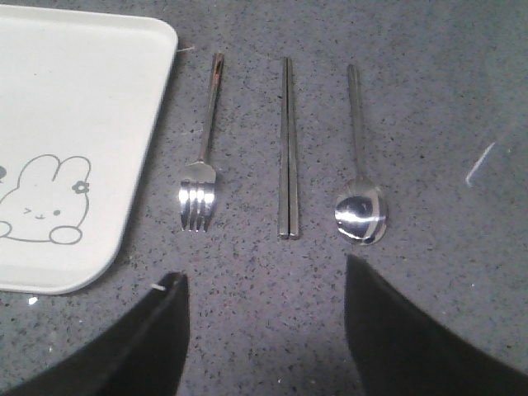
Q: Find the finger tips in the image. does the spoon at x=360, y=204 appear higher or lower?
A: higher
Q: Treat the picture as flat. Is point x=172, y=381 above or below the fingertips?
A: below
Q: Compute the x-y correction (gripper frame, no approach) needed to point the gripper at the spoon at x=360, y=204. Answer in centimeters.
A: 6.7 right and 4.2 down
